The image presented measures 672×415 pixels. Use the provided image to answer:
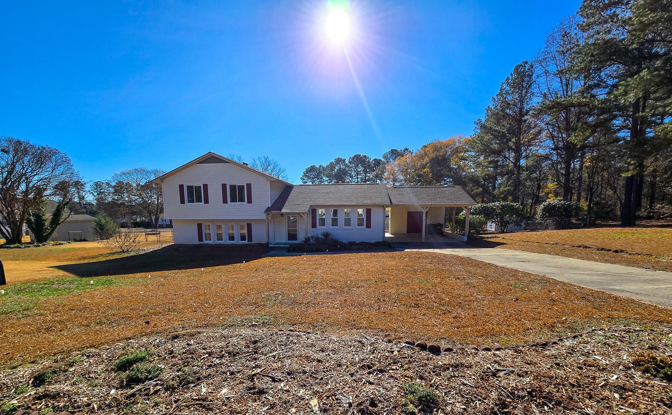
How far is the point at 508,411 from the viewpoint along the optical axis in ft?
6.70

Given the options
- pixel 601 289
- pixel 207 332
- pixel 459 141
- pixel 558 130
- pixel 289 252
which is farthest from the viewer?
pixel 459 141

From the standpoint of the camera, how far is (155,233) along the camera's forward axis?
2905 cm

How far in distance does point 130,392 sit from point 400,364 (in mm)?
2816

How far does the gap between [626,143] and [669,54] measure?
5.34m

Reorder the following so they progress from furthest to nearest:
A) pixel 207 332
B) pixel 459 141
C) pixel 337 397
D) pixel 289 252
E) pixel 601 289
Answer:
pixel 459 141 > pixel 289 252 > pixel 601 289 > pixel 207 332 > pixel 337 397

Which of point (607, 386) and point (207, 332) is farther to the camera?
point (207, 332)

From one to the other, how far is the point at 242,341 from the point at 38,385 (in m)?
2.05

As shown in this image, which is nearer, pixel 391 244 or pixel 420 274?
pixel 420 274

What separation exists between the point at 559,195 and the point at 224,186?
125 ft

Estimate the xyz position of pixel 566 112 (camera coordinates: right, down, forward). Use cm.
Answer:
(2337, -967, 2355)

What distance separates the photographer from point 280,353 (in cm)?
296

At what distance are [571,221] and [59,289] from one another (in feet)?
99.3

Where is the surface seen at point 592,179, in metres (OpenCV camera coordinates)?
(29.37, -3.19, 26.66)

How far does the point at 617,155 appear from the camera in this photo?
19359mm

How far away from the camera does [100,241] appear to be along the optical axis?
21688 millimetres

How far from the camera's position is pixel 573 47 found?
63.7 feet

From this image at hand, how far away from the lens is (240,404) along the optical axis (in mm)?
2150

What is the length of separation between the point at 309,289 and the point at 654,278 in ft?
32.1

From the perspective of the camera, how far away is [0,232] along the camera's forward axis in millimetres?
23453

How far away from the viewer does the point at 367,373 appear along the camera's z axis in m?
2.56

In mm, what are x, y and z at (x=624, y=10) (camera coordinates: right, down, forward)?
(19399, -13229, 15617)

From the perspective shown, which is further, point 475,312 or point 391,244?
point 391,244
